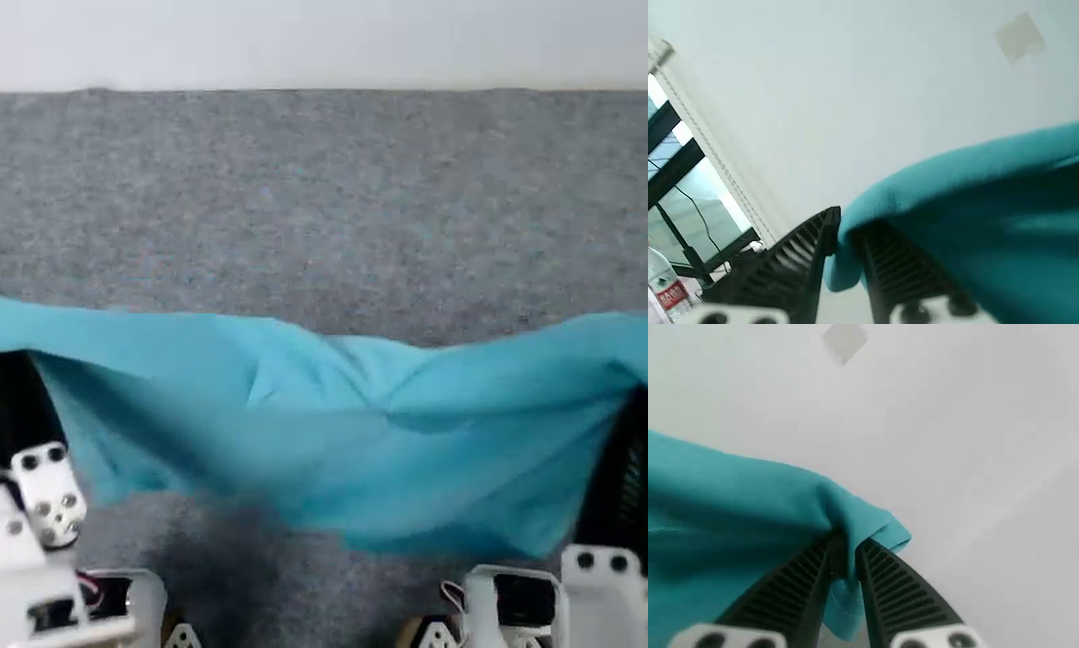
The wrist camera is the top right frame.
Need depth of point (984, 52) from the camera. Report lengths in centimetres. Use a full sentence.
The estimated depth of point (984, 52) from the camera is 51.4 centimetres.
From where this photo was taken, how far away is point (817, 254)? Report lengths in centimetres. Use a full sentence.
The range from the camera to point (817, 254) is 10.2 centimetres.
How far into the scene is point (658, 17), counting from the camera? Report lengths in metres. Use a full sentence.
Relative to the camera, point (658, 17) sits at a depth of 0.679 metres.
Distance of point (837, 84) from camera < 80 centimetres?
yes
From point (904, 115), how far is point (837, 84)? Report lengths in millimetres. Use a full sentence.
The straight-line distance between point (904, 115) and point (837, 84) is 147 millimetres.
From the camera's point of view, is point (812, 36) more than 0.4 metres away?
yes
